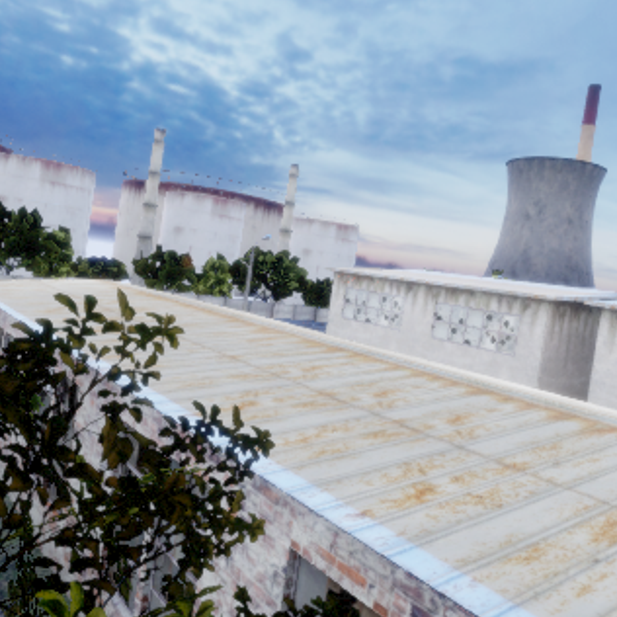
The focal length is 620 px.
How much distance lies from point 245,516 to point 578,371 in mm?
27848

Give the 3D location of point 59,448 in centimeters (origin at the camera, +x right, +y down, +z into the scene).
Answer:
(-119, 67, 304)

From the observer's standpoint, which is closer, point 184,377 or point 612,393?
point 184,377

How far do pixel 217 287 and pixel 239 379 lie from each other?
5800cm

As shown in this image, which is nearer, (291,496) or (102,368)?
(291,496)

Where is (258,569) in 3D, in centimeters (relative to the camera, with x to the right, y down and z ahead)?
(-62, 331, 804)

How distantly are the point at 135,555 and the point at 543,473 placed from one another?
6.40 meters

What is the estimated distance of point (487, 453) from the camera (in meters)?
8.82

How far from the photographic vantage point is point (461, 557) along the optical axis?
5.98 meters

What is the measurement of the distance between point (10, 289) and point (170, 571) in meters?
14.9

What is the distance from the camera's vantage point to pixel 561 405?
11.8 metres

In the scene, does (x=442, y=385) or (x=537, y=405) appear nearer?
(x=537, y=405)

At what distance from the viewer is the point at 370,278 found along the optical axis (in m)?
39.8

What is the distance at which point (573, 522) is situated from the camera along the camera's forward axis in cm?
681

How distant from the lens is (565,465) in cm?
850

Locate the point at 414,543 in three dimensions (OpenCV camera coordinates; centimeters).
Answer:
(106, 232, 620)

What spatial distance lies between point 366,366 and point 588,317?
22.1 m

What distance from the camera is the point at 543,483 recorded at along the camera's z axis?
786 cm

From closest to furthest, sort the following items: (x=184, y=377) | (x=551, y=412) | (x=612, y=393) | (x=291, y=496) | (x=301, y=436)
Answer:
(x=291, y=496), (x=301, y=436), (x=551, y=412), (x=184, y=377), (x=612, y=393)

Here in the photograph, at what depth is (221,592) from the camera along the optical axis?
8699 mm

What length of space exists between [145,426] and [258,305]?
2259 inches

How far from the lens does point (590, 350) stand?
32.4m

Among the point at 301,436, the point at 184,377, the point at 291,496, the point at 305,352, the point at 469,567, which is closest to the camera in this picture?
the point at 469,567
